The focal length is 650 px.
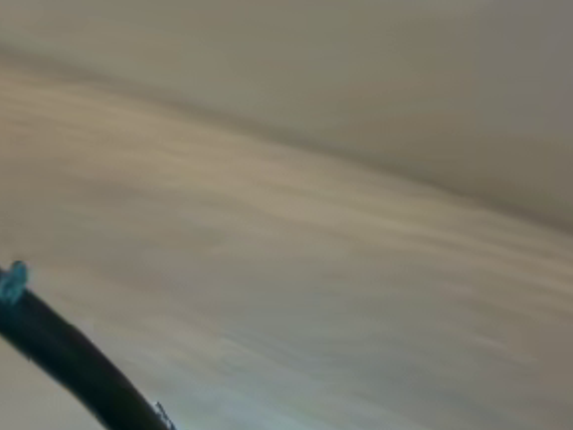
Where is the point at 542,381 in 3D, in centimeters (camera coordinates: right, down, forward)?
(11.5, 7.6, 30.5)

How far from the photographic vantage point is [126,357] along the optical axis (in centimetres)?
28.8

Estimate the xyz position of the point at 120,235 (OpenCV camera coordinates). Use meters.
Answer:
(-0.086, 0.011, 0.326)

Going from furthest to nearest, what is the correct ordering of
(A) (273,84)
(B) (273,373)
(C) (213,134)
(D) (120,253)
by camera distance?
(C) (213,134) → (A) (273,84) → (D) (120,253) → (B) (273,373)

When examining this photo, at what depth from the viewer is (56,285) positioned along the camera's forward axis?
0.305 metres

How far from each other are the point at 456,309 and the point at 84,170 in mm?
208

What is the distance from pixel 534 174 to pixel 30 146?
0.269 m

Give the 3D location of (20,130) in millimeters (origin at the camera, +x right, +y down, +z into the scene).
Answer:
(-154, -49, 360)

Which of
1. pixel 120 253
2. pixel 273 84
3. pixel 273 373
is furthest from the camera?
pixel 273 84

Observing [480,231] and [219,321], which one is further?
[480,231]

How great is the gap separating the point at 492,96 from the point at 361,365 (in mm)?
138

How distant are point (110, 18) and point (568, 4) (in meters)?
0.221

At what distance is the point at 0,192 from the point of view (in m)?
0.334

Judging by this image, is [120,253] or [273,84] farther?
[273,84]

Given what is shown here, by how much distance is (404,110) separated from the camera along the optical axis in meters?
0.333

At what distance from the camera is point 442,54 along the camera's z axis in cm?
30.4

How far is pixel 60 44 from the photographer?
371 millimetres

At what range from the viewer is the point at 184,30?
337 millimetres

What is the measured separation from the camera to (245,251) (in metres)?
0.329

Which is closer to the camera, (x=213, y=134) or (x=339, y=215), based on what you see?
(x=339, y=215)

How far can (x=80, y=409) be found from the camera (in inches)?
10.67

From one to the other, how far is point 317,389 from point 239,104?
0.536 ft

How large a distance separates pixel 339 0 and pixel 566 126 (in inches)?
4.70
